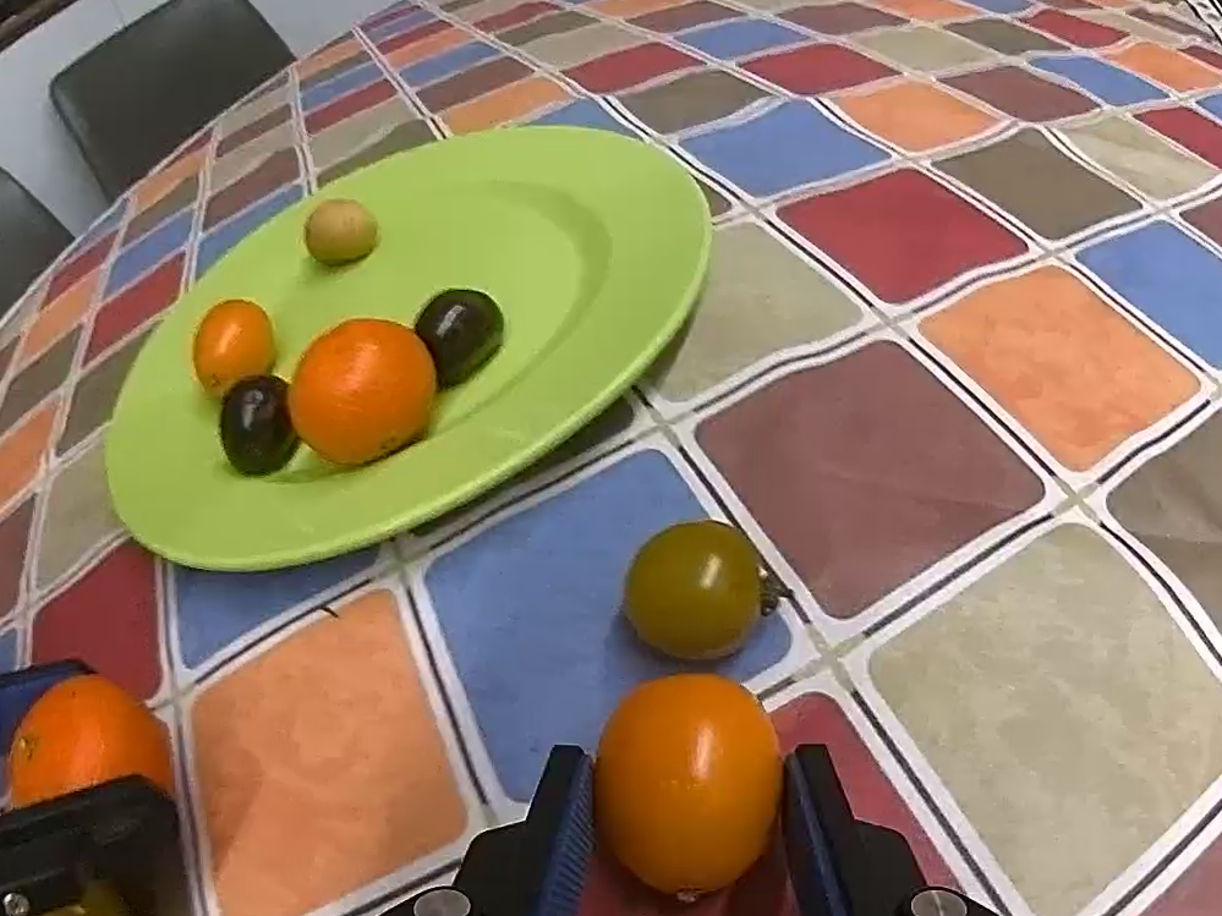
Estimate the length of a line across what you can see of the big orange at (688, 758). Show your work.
True span: about 3.7 cm
Edges: (688, 674), (688, 894)
Span in the image = 894 - 674 = 220 px
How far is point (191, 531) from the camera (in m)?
0.174
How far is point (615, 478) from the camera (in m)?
0.187
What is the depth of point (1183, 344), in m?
0.193
